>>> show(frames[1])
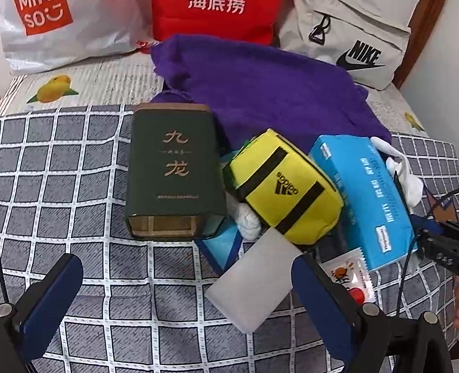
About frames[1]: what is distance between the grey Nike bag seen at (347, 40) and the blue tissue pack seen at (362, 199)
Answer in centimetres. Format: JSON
{"result_cm": 34.5}
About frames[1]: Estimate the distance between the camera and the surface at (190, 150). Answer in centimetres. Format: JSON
{"result_cm": 20.7}
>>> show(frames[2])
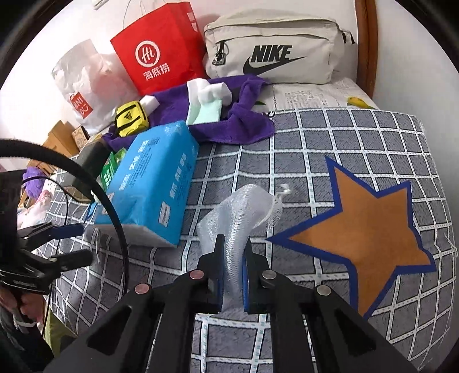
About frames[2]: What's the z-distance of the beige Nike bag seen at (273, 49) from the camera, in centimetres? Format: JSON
{"result_cm": 27.2}
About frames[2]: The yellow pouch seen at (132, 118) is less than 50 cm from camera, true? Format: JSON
{"result": true}
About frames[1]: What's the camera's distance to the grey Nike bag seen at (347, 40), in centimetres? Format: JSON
{"result_cm": 38.7}
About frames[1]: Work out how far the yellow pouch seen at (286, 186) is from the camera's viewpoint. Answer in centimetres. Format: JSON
{"result_cm": 22.4}
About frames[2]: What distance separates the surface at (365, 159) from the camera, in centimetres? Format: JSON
{"result_cm": 17.8}
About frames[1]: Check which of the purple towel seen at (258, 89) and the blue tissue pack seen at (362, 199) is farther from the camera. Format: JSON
{"result": "purple towel"}
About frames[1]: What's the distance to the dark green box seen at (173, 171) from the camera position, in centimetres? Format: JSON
{"result_cm": 19.3}
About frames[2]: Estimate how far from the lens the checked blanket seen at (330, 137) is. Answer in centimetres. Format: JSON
{"result_cm": 20.4}
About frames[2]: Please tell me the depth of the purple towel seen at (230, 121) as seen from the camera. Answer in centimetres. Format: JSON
{"result_cm": 21.7}
